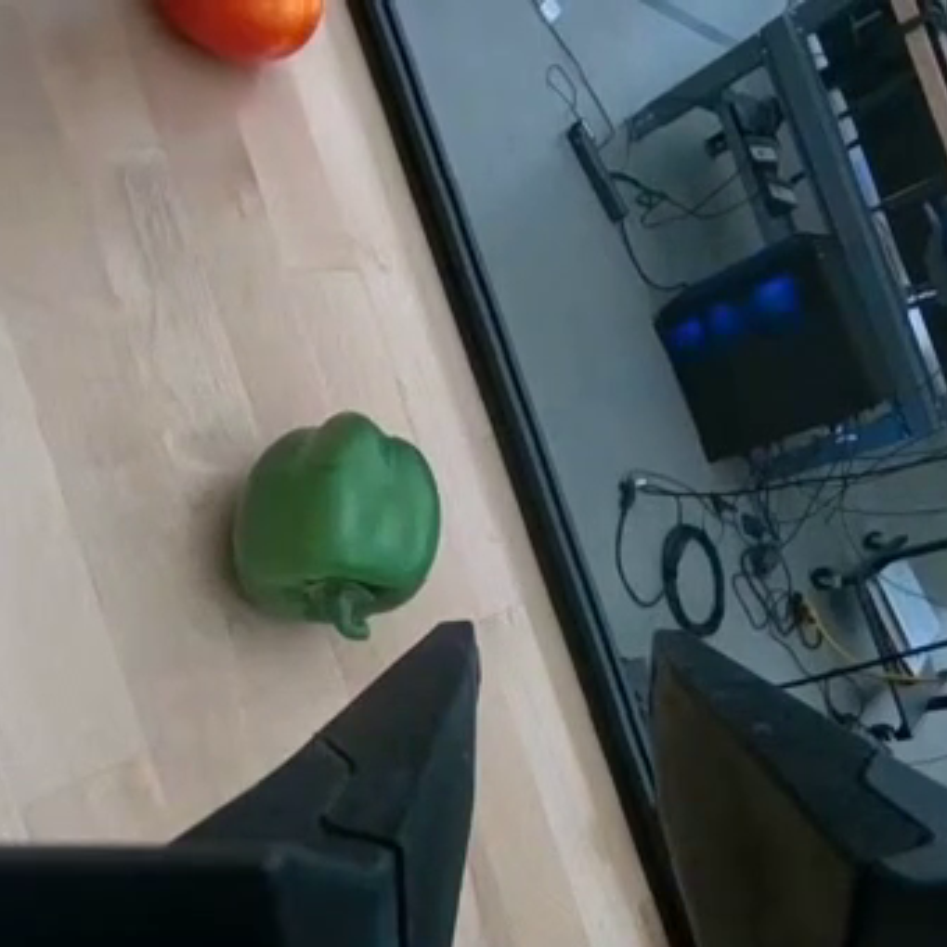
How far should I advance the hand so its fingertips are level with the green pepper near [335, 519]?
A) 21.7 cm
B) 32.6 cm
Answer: A
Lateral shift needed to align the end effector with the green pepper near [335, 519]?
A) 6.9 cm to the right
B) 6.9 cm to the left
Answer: B
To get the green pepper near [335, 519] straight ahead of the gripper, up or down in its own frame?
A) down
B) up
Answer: A
